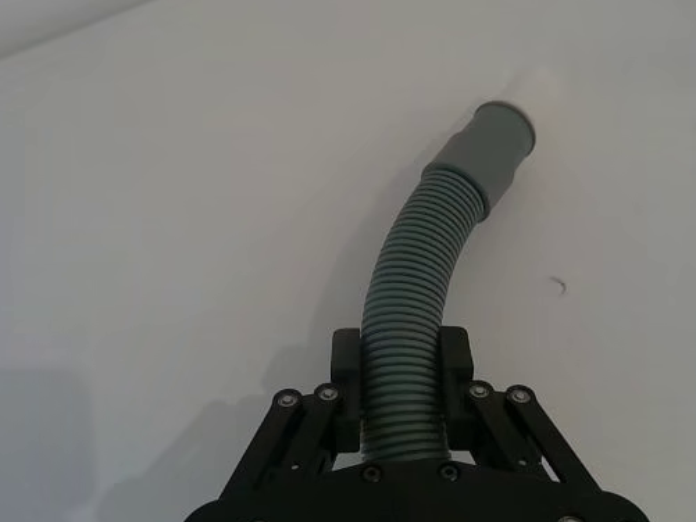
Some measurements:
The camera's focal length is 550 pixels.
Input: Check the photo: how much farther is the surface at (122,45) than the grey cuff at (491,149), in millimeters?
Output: 95 millimetres.
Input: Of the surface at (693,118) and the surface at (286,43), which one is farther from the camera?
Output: The surface at (286,43).
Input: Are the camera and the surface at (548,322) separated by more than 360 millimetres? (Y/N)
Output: N.
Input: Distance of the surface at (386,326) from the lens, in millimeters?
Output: 154 millimetres.
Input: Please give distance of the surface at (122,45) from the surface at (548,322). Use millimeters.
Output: 240 millimetres.
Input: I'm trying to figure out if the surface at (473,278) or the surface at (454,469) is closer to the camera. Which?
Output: The surface at (454,469).
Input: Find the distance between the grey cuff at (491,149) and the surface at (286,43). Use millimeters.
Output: 142 millimetres.
